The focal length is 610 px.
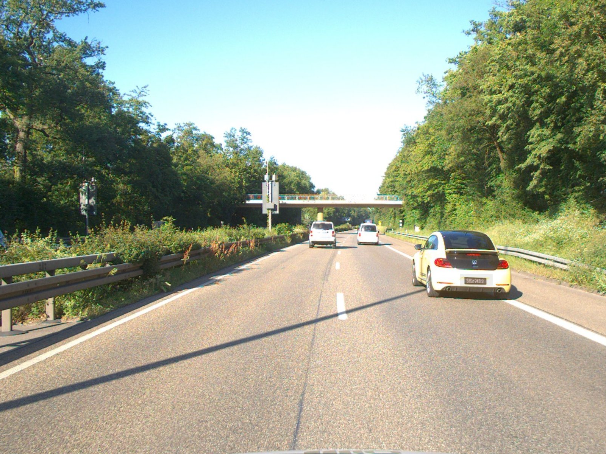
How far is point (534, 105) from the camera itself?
2895 centimetres

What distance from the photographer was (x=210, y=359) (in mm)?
6994

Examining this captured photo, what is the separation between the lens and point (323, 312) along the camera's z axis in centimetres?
1087

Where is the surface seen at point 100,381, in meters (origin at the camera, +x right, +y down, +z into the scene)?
(-1.94, 1.42, 5.92)

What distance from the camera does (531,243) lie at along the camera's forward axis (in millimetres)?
27137

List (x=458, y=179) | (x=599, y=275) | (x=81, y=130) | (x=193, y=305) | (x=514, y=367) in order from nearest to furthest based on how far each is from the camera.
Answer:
(x=514, y=367), (x=193, y=305), (x=599, y=275), (x=81, y=130), (x=458, y=179)

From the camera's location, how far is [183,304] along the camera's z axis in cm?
1165

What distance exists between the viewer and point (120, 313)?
10.4 m

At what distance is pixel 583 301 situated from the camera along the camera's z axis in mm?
12865

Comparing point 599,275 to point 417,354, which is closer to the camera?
point 417,354

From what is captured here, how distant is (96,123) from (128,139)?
9.85m

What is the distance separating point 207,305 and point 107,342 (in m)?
3.77

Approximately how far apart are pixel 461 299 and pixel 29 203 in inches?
1472

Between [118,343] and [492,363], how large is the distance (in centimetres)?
460

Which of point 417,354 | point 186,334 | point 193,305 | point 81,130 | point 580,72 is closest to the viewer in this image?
point 417,354

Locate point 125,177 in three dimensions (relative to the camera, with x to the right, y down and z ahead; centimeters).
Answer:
(-1867, -498, 6474)

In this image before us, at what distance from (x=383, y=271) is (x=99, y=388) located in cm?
1516

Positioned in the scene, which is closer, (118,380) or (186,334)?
(118,380)

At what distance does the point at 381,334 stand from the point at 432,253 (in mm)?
5680

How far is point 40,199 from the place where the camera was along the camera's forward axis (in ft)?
147

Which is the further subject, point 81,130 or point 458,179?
point 458,179

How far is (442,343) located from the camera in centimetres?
811

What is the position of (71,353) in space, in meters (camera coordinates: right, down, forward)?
(-2.70, 1.40, 7.22)
